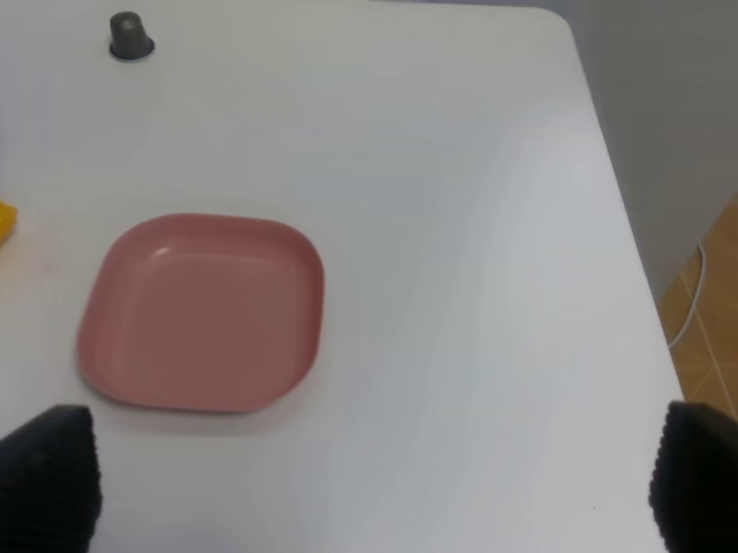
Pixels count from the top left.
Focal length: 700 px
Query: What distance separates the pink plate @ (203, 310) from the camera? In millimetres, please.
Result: 429 mm or so.
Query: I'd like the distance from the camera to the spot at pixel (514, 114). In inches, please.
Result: Around 22.3 in.
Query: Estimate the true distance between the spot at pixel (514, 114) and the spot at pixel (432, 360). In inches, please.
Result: Just about 9.7 in.
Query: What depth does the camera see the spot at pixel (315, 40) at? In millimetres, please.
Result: That's 604 mm.
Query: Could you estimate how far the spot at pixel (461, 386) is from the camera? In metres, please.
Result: Maybe 0.408 m.
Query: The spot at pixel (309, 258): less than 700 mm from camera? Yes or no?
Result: Yes
